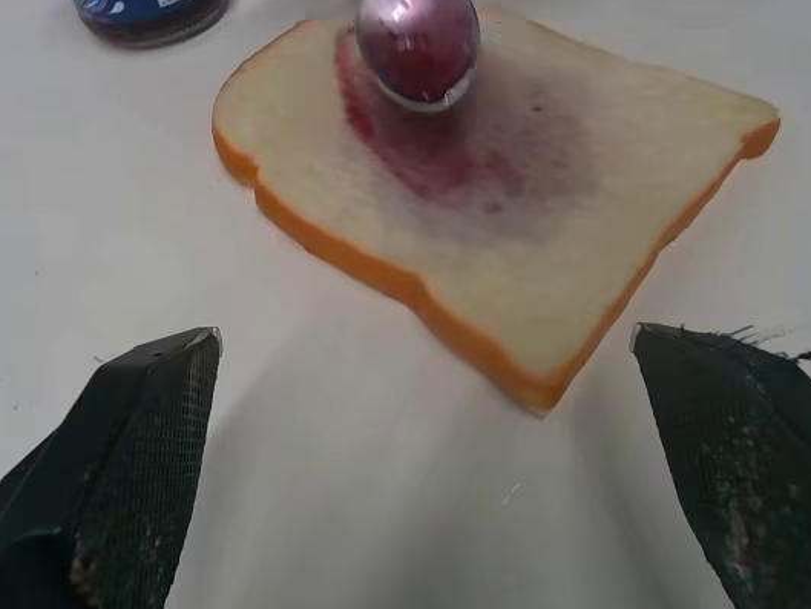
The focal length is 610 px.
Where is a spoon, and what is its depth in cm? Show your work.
Pixel: (417, 32)
Opposite edges: (359, 8), (478, 27)
Apparent size = √((478 - 359)² + (27 - 8)²) = 121 px
Real size ≈ 2.7 cm
Depth = focal length × real size / apparent size = 610 × 2.7 / 121 = 13.6 cm
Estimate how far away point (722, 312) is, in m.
0.134
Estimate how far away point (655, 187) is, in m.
0.142
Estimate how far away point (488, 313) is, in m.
0.127
